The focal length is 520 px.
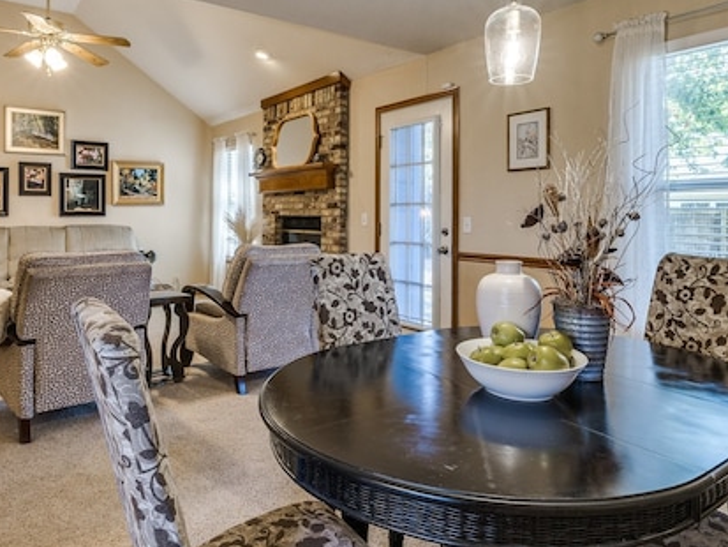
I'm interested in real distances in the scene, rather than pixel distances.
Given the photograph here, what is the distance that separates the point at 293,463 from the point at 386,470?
0.22 m

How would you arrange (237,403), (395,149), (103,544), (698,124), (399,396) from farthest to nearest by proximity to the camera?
(395,149) > (237,403) > (698,124) > (103,544) > (399,396)

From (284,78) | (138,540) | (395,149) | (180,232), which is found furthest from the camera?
(180,232)

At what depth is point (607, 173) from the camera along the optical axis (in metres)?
3.02

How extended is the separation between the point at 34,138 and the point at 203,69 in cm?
228

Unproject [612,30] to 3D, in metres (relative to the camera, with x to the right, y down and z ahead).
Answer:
(1.41, -1.40, 3.00)

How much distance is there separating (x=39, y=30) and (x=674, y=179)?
4494mm

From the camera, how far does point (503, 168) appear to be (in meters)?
3.71

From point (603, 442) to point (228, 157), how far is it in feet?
22.0

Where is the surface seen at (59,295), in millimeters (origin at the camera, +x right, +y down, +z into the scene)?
(-1567, 109, 2562)

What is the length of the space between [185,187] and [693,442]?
7233 mm

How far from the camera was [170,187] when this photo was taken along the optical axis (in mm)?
7208

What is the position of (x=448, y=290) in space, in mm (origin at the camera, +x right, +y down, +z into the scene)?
(641, 112, 4181)

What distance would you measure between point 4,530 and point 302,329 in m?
2.02

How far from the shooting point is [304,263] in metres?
3.45

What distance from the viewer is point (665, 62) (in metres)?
2.80

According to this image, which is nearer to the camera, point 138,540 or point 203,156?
point 138,540

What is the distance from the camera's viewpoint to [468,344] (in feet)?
5.24

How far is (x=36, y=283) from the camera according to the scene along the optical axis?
2.48 metres

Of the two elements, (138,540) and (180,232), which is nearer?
(138,540)

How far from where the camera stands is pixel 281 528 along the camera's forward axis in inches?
47.9

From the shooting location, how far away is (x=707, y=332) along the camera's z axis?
2.07 metres

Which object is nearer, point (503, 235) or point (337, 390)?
point (337, 390)
